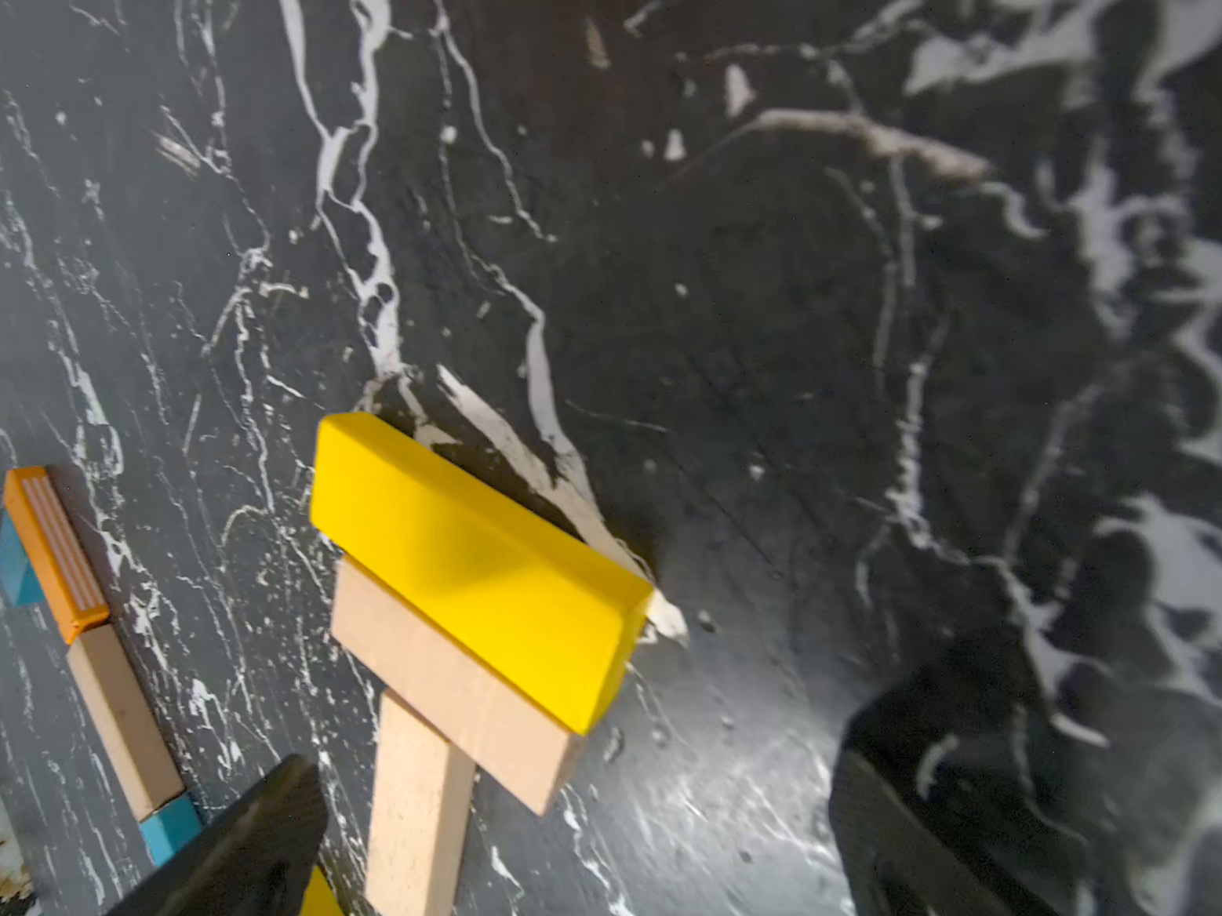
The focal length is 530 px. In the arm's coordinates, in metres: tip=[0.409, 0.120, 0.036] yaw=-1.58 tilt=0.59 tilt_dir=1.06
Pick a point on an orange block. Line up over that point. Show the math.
Orange block: pixel (71, 590)
Where the gripper would land: (641, 702)
Error right in the image ≈ -0.308 m
Error up in the image ≈ -0.037 m (measured parallel to the ground, though from here the point appears above the landing spot)
Image right, in the arm's axes = (cos(yaw), sin(yaw)) = (cos(-1.58), sin(-1.58)) = (-0.009, -1.000)
Image up, in the arm's axes = (-sin(yaw), cos(yaw)) = (1.000, -0.009)
Move = error right × image right + error up × image up = -0.308 × (-0.009, -1.000) + (-0.037) × (1.000, -0.009) = (-0.034, 0.308) m
New position = tip + move = (0.409, 0.120) + (-0.034, 0.308) = (0.375, 0.428) m
Distance to move = √((-0.034)² + 0.308²) = 0.310 m
Already lined up (within 0.02 m)? 0.310 ≥ 0.02, so no
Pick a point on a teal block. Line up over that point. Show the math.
Teal block: pixel (171, 828)
Where the gripper would land: (641, 702)
Error right in the image ≈ -0.236 m
Error up in the image ≈ -0.135 m
Image right, in the arm's axes = (cos(yaw), sin(yaw)) = (cos(-1.58), sin(-1.58)) = (-0.009, -1.000)
Image up, in the arm's axes = (-sin(yaw), cos(yaw)) = (1.000, -0.009)
Move = error right × image right + error up × image up = -0.236 × (-0.009, -1.000) + (-0.135) × (1.000, -0.009) = (-0.133, 0.237) m
New position = tip + move = (0.409, 0.120) + (-0.133, 0.237) = (0.276, 0.357) m
Distance to move = √((-0.133)² + 0.237²) = 0.272 m
Already lined up (within 0.02 m)? 0.272 ≥ 0.02, so no
